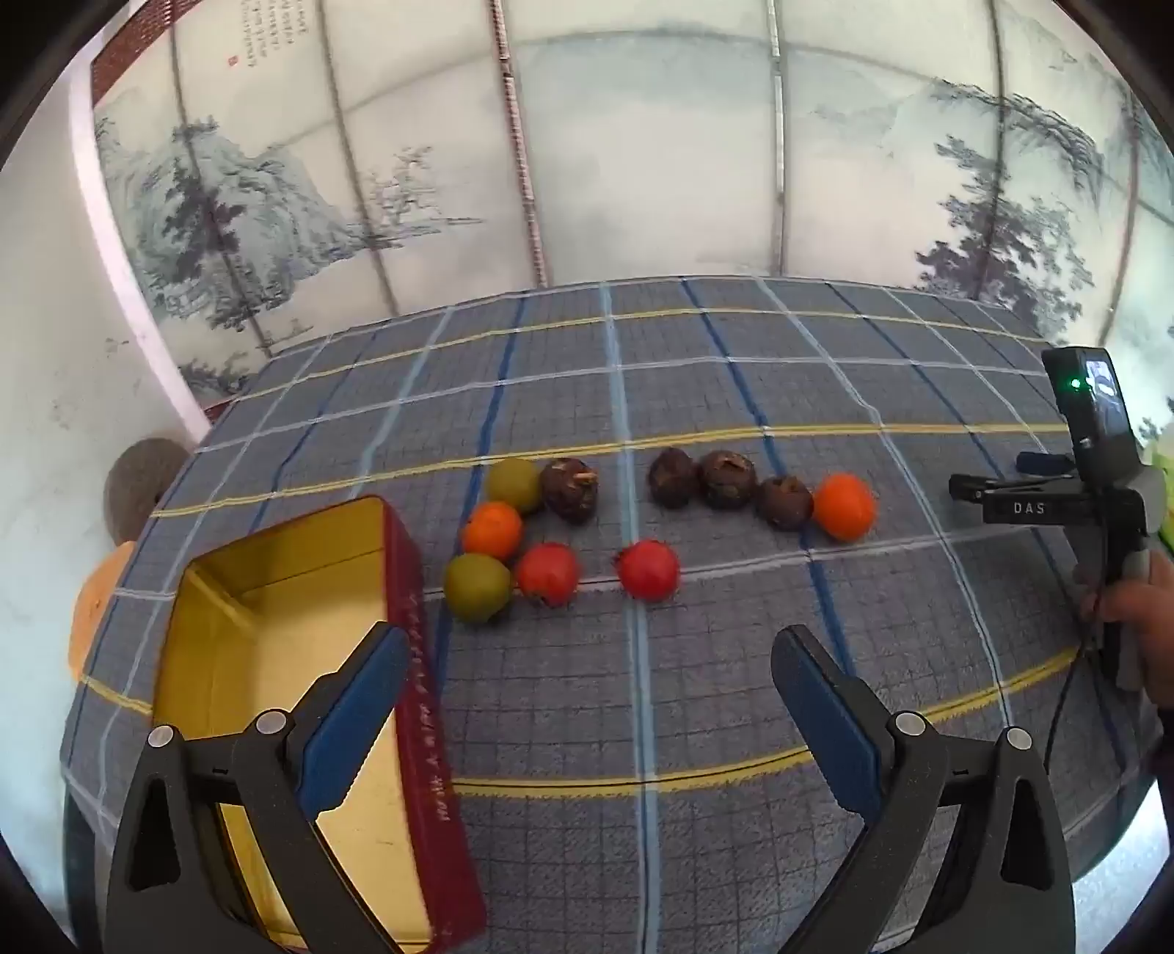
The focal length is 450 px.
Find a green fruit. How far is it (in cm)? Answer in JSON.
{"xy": [478, 584], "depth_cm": 22.3}
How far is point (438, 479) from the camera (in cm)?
32.7
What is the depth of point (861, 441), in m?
0.302
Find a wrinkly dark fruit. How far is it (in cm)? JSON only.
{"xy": [674, 472], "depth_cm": 26.8}
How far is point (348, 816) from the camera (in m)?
0.166
